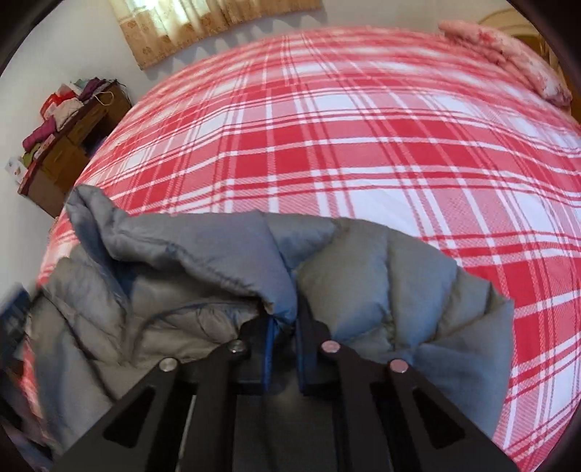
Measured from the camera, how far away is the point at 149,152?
0.289 m

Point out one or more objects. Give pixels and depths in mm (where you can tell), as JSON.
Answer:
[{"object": "pink pillow", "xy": [508, 51]}, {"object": "jacket", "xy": [203, 261], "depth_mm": 106}]

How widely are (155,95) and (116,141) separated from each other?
11.07 inches

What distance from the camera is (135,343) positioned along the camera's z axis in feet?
0.404

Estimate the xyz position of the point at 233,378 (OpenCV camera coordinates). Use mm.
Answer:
(-17, 45, 66)

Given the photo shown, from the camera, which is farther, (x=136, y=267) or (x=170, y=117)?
(x=170, y=117)

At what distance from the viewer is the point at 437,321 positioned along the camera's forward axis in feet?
0.296

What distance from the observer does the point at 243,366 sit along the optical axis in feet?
0.234

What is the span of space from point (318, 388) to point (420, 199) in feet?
0.479

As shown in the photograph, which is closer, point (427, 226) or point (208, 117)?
point (427, 226)

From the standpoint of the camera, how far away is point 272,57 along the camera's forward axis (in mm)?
396

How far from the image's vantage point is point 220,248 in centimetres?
11.2

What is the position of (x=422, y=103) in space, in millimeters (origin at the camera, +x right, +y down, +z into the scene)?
(173, -180, 194)

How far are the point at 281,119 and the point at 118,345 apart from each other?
0.905ft

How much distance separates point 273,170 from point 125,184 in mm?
243

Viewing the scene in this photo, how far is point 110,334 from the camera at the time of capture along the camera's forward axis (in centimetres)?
12.6

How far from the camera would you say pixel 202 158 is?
0.751 feet

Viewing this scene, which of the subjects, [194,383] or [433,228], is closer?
[194,383]
